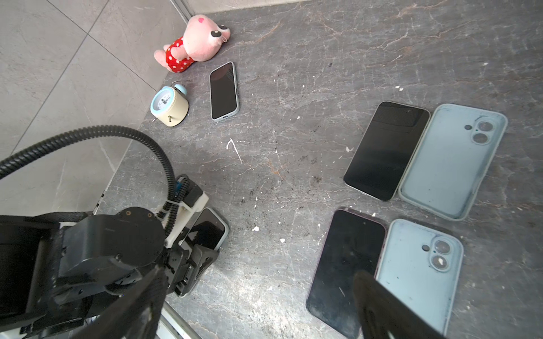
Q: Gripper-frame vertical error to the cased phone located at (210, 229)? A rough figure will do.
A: Go 18 cm down.
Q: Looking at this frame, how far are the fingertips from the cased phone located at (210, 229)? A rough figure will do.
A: Estimated at 30 cm.
